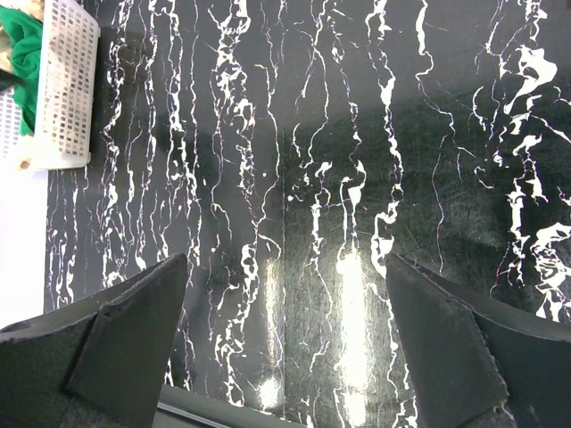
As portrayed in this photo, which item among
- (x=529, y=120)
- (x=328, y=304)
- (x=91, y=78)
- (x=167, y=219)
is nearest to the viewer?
(x=529, y=120)

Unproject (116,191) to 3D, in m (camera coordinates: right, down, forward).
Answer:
(-0.296, -0.046, 0.596)

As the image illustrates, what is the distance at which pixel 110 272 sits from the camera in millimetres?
593

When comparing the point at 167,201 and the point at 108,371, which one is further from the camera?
the point at 167,201

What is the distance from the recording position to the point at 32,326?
7.6 centimetres

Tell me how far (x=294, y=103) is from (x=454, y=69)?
174 millimetres

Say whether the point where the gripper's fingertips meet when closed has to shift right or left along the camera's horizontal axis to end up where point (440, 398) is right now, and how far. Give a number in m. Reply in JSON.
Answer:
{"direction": "right", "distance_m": 0.045}

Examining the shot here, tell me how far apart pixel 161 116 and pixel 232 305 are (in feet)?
1.03

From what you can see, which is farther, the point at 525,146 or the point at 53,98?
the point at 53,98

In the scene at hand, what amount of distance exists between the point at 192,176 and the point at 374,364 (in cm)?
33.9

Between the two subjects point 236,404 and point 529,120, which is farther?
point 236,404

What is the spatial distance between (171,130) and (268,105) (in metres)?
0.18

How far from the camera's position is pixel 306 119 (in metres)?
0.41

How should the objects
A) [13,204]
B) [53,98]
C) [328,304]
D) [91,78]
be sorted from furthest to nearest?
[13,204]
[91,78]
[53,98]
[328,304]

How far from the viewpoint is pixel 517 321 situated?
7.9 cm

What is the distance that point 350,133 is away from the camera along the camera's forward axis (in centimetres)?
37.6

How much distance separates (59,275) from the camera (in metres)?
0.68

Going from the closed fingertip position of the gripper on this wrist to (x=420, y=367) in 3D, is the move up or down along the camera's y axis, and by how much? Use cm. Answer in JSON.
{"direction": "down", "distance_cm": 2.9}

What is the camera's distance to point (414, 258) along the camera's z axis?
0.33 meters

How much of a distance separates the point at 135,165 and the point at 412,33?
0.45 meters

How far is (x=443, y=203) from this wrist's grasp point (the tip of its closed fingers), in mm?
228

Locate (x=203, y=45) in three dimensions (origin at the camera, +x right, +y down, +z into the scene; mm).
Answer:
(-124, -251, 503)

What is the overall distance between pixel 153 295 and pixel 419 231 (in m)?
0.28

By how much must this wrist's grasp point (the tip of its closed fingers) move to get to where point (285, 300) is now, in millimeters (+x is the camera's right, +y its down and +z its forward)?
(-2, 77, 257)

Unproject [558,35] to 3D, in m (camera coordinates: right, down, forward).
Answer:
(0.220, -0.150, 0.284)

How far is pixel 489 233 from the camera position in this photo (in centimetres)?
30.2

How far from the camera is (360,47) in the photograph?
0.37 m
